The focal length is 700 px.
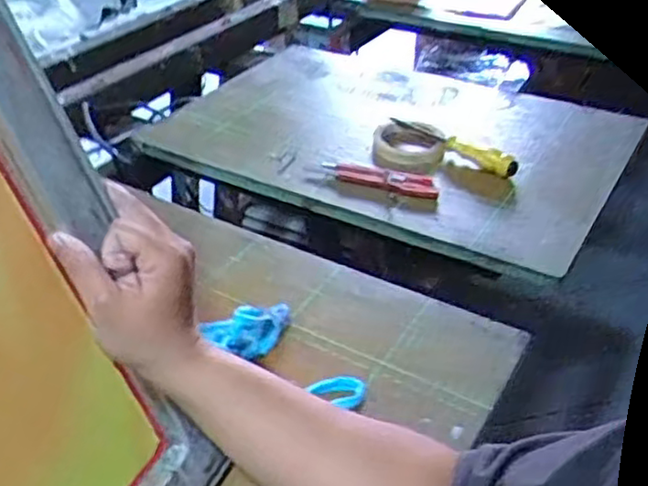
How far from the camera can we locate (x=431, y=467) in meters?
0.428

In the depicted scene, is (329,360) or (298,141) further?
(298,141)

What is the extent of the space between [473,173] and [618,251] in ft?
0.656

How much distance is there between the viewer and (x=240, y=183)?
87.0 cm

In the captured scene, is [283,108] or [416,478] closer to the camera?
[416,478]

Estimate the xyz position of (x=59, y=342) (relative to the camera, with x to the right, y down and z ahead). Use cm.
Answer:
(-16.3, 6.1, 43.2)

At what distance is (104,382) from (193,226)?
302mm

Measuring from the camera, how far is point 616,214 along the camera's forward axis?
2.337 feet

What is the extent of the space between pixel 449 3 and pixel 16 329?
43.02 inches

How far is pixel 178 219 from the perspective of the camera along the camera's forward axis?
0.742 metres

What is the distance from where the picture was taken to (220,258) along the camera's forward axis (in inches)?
28.35

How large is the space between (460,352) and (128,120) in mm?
647

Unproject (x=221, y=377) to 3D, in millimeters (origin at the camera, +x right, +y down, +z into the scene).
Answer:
(-61, 80, 420)

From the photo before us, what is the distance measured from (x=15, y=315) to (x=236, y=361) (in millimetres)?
132

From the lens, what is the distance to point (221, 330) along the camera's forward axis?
2.044 feet

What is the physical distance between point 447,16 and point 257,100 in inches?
21.44

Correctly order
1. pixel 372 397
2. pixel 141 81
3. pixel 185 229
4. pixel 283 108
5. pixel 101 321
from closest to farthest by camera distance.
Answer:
pixel 101 321, pixel 372 397, pixel 185 229, pixel 283 108, pixel 141 81

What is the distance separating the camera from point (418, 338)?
62.2 centimetres

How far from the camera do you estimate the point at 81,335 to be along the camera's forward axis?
0.442 m

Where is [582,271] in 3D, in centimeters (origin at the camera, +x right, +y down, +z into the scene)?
(24.8, 2.7, 67.2)

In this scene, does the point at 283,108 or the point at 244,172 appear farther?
the point at 283,108

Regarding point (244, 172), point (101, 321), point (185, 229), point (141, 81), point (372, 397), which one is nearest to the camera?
point (101, 321)

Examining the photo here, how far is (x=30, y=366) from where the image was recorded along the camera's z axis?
0.419 meters
